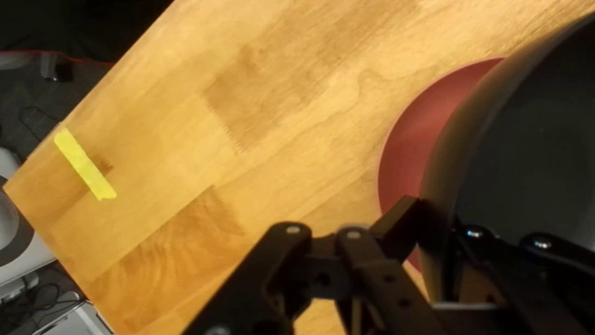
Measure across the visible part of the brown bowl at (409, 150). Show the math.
Actual size ≈ 11.0 cm
Edge pixels: (379, 204), (463, 67)
Size in pixels = sqrt((463 - 379)^2 + (204 - 67)^2) = 161 px
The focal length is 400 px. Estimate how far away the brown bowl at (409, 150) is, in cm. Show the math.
Depth = focal length * actual size / size in pixels = 400 * 11.0 / 161 = 27.3 cm
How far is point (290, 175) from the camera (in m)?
0.376
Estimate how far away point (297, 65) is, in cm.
35.0
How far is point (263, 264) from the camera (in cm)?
11.0
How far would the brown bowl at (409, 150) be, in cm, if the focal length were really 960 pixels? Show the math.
Depth = focal length * actual size / size in pixels = 960 * 11.0 / 161 = 65.6 cm
